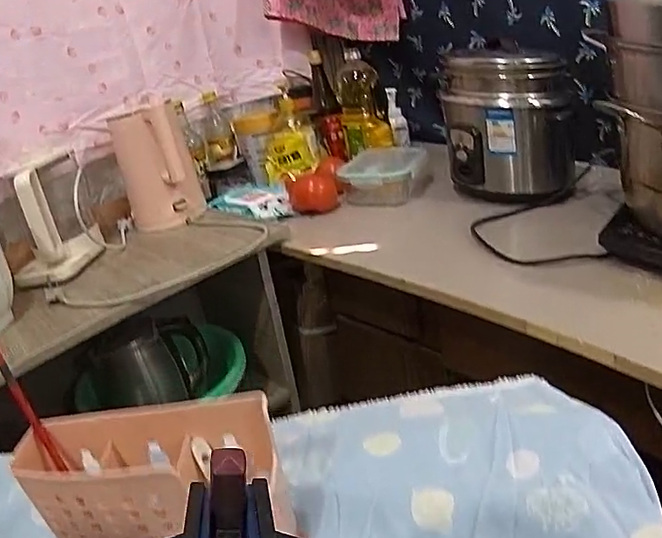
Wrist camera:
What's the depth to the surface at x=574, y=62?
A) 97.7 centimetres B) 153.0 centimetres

A

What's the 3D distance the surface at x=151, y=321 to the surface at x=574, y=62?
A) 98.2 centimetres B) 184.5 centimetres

A

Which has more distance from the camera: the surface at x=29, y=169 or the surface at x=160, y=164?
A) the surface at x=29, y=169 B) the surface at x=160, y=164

B

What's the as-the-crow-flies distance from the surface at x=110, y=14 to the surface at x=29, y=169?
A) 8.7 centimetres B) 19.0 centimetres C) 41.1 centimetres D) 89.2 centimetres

C

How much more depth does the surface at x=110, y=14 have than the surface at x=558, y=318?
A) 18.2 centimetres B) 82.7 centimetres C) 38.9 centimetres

C

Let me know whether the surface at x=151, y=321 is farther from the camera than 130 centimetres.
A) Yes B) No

B

